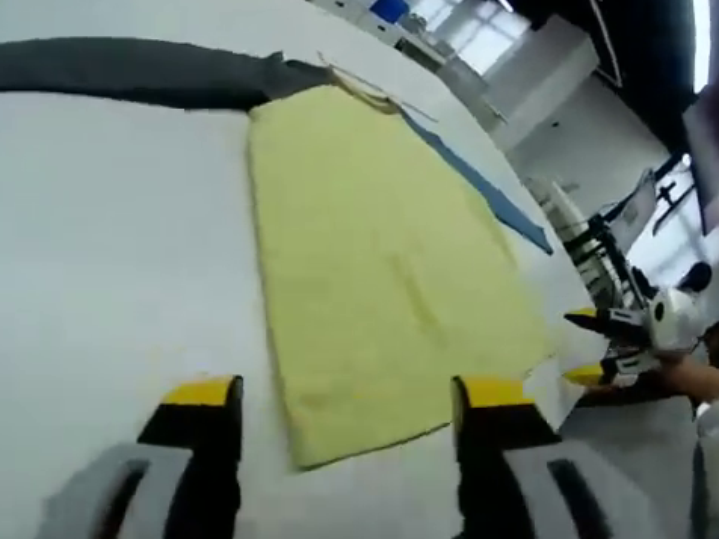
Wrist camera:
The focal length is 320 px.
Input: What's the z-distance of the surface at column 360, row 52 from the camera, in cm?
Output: roughly 60.6 cm
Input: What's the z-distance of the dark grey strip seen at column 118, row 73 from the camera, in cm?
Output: roughly 16.3 cm
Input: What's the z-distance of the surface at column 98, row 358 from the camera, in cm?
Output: roughly 9.5 cm
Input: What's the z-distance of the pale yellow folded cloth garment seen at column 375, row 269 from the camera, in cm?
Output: roughly 22.6 cm
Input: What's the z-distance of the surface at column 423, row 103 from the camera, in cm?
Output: roughly 62.8 cm
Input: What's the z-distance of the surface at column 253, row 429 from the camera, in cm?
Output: roughly 12.2 cm
